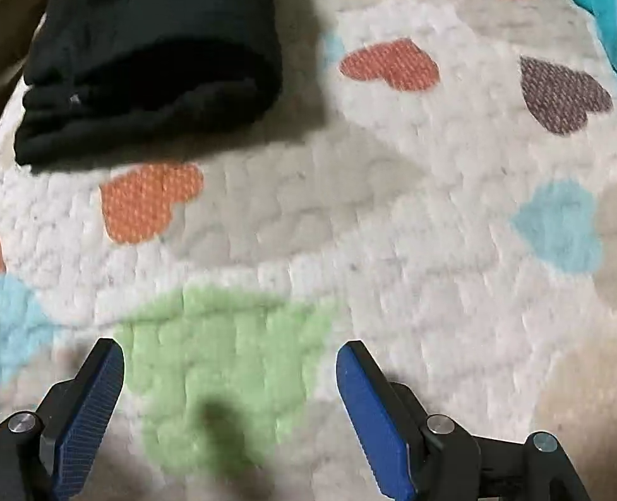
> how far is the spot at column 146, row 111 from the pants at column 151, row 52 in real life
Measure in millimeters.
Approximately 37 millimeters.
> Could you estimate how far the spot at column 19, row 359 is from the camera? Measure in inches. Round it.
I'd estimate 6 inches.
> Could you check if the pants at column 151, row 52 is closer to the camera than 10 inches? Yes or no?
yes
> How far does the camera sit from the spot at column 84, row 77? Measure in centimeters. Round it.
18 centimeters or so.
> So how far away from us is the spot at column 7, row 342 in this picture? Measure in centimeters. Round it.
It's roughly 16 centimeters from the lens.
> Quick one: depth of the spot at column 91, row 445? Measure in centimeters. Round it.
Depth: 8 centimeters.
